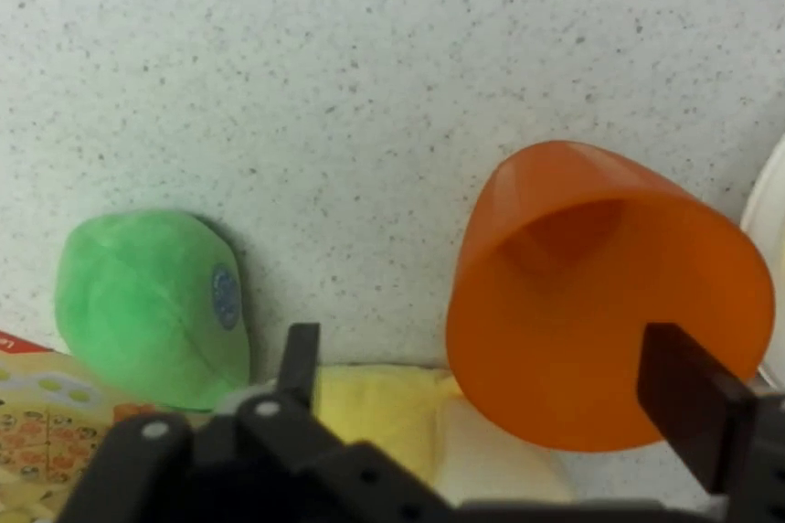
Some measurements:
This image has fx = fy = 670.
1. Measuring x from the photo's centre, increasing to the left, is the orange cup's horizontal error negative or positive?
negative
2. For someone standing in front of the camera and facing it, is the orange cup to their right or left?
left
